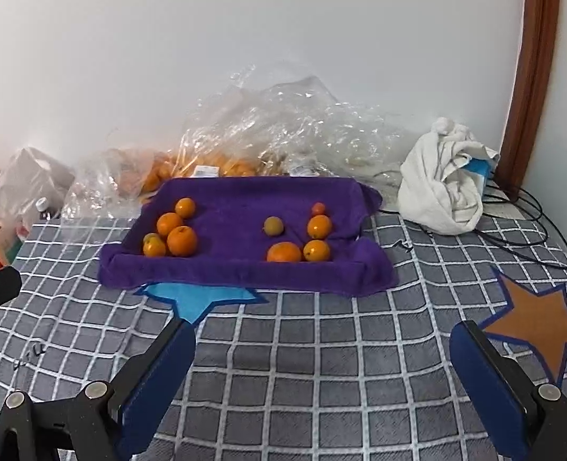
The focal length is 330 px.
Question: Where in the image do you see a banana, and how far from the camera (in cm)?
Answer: I can't answer that: there isn't a banana in the photo.

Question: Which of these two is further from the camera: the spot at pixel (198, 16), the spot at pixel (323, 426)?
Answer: The spot at pixel (198, 16), it's more distant.

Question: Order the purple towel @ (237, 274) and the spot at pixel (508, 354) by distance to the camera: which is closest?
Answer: The spot at pixel (508, 354) is in front.

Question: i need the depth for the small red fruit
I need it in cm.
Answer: Approximately 48.1cm.

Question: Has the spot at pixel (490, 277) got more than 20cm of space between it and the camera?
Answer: yes

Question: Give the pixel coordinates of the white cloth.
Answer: (444, 184)

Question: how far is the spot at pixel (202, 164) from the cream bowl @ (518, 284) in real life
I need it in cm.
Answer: I can't spot any cream bowl.

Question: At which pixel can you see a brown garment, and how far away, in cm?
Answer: I'd need a view that shows the brown garment, and this one doesn't.

